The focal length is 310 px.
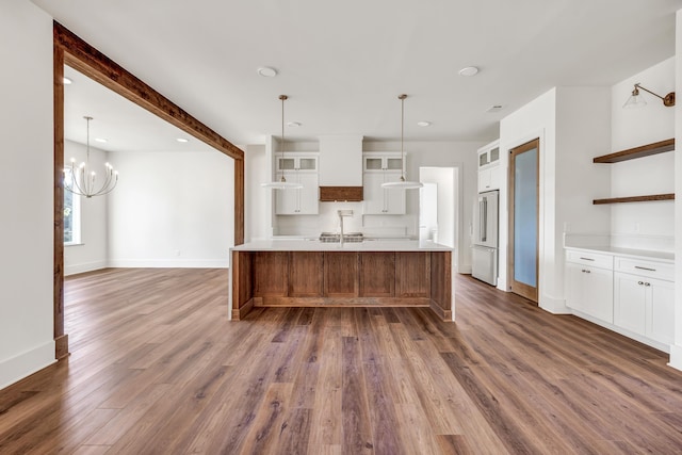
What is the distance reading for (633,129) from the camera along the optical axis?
3.47m

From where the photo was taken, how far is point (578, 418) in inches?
70.2

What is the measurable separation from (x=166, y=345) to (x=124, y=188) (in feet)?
20.0

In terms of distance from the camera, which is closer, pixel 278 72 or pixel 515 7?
pixel 515 7

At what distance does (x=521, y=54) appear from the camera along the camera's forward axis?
306 cm

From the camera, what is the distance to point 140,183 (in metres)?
7.38

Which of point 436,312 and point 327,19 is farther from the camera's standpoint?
point 436,312

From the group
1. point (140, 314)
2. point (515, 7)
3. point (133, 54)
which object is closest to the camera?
point (515, 7)

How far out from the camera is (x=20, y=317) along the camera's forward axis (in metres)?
2.20

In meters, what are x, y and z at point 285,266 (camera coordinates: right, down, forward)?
(-0.72, 0.51, 4.04)

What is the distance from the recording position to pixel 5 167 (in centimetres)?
213

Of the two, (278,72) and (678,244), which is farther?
(278,72)

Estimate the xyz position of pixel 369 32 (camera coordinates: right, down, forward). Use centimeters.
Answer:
(24, -169, 271)

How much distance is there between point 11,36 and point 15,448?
102 inches

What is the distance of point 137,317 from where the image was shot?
3.62 meters

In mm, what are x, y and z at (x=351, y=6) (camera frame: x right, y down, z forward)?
(77, -1686, 2393)

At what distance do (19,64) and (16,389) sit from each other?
2.22 m

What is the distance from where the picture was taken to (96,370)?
7.68 ft

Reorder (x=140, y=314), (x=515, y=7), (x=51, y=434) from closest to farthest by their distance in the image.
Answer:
(x=51, y=434) < (x=515, y=7) < (x=140, y=314)

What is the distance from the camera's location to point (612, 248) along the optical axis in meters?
3.47

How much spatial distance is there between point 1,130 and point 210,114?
118 inches

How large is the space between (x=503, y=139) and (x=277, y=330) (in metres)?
4.43

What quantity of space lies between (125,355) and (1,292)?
939mm
